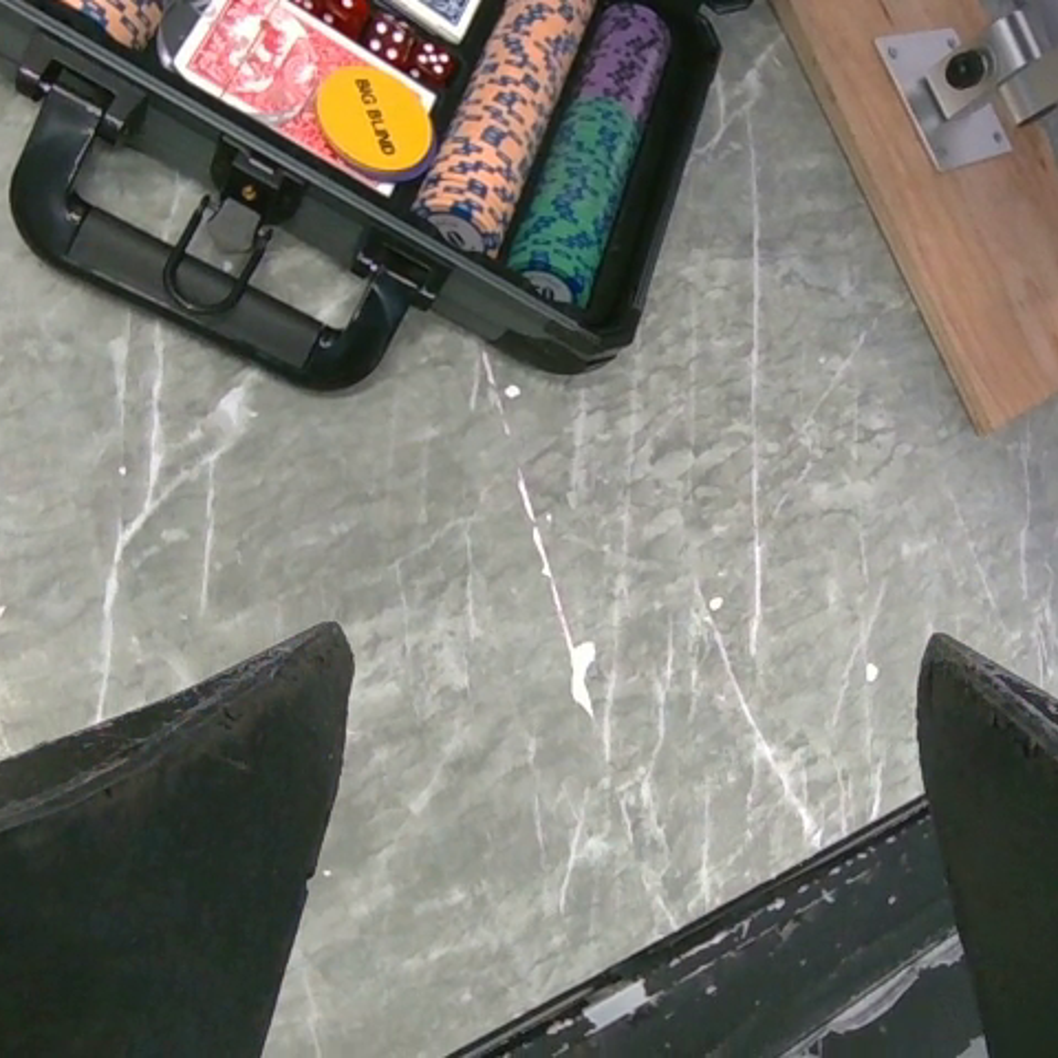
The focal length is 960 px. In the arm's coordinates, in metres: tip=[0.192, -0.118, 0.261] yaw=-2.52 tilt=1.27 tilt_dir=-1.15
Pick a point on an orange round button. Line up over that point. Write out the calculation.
Orange round button: pixel (373, 111)
Going straight down, the gripper lands at: (286, 762)
Gap right in the picture ≈ -0.011 m (as if seen from straight overhead; perspective puts the point's pixel right of the landing spot)
Gap up in the picture ≈ 0.261 m
Picture right, in the arm's axes = (cos(yaw), sin(yaw)) = (cos(-2.52), sin(-2.52)) = (-0.813, -0.582)
Picture up, in the arm's axes = (-sin(yaw), cos(yaw)) = (0.582, -0.813)
Move = gap right × picture right + gap up × picture up = -0.011 × (-0.813, -0.582) + 0.261 × (0.582, -0.813) = (0.161, -0.206) m
Goal = tip + move = (0.192, -0.118) + (0.161, -0.206) = (0.353, -0.324) m
Length of the move = √(0.161² + (-0.206)²) = 0.261 m
Already lined up (within 0.02 m)? 0.261 ≥ 0.02, so no
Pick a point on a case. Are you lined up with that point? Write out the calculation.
Case: pixel (120, 100)
Going straight down, the gripper lands at: (286, 762)
Gap right in the picture ≈ -0.097 m
Gap up in the picture ≈ 0.216 m
Picture right, in the arm's axes = (cos(yaw), sin(yaw)) = (cos(-2.52), sin(-2.52)) = (-0.813, -0.582)
Picture up, in the arm's axes = (-sin(yaw), cos(yaw)) = (0.582, -0.813)
Move = gap right × picture right + gap up × picture up = -0.097 × (-0.813, -0.582) + 0.216 × (0.582, -0.813) = (0.205, -0.119) m
Goal = tip + move = (0.192, -0.118) + (0.205, -0.119) = (0.397, -0.237) m
Length of the move = √(0.205² + (-0.119)²) = 0.237 m
Lined up (within 0.02 m)? 0.237 ≥ 0.02, so no
